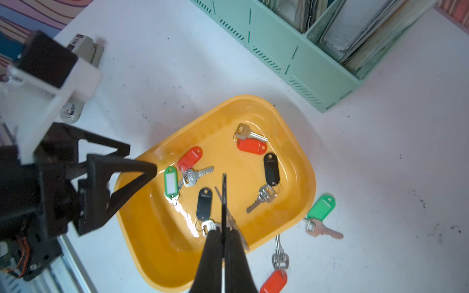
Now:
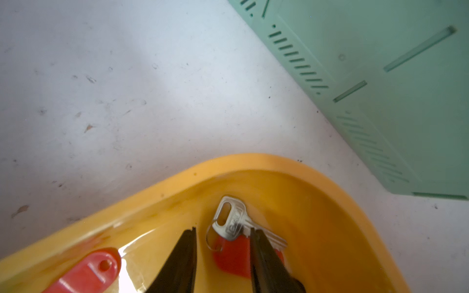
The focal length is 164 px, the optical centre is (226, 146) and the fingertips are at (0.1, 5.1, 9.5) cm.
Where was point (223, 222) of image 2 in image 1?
[240, 134]
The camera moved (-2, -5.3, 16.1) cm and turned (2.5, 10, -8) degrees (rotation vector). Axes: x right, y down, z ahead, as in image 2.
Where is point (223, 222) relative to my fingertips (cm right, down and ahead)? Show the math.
Same point in image 1: (240, 134)
Lens distortion: small, but non-square pixels can throw off triangulation
Depth by eye: about 11.1 cm
Right of the camera: about -0.2 cm
Down from the camera: about 4.8 cm
From the fingertips = (right, down, depth) - fingertips = (-0.2, 4.8, 11.1) - (0.1, 5.1, 9.5) = (-0.3, -0.3, 1.6) cm
Is that point where the fingertips would close? no
